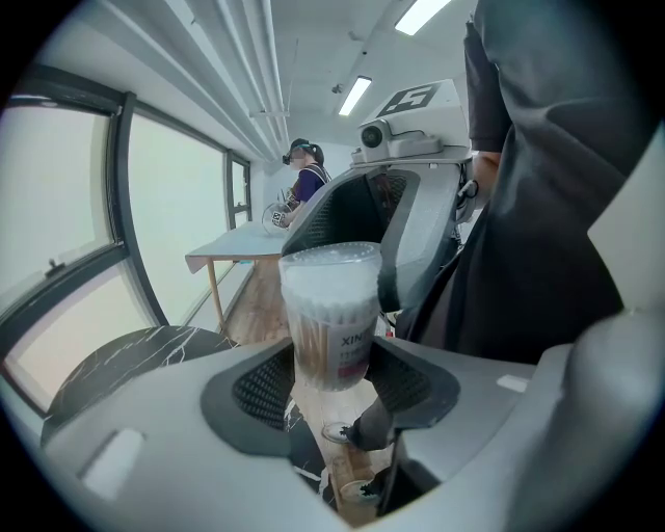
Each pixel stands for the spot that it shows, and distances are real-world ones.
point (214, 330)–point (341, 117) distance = 4786 mm
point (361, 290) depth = 66 mm
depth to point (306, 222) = 111 mm
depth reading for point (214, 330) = 1067 mm
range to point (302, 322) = 70 mm
